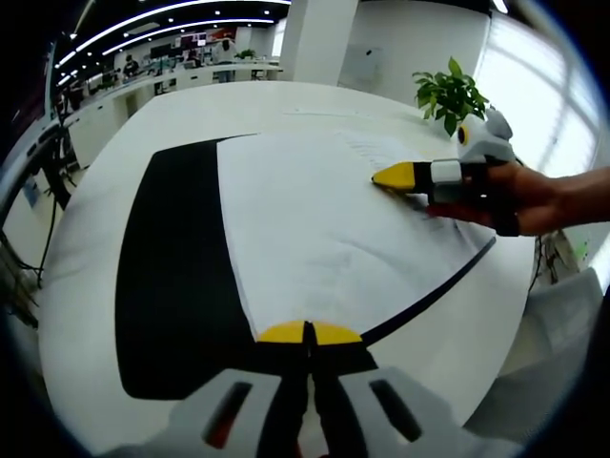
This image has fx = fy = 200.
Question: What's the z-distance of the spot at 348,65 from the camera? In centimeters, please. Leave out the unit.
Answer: 255.9

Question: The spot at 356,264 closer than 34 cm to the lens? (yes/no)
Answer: yes

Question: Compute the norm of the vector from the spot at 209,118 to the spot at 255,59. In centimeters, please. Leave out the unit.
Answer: 525.8

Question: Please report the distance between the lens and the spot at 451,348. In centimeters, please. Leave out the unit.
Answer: 11.6

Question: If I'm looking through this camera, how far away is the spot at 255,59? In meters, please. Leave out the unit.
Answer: 3.574

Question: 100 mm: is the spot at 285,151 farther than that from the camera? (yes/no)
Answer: yes

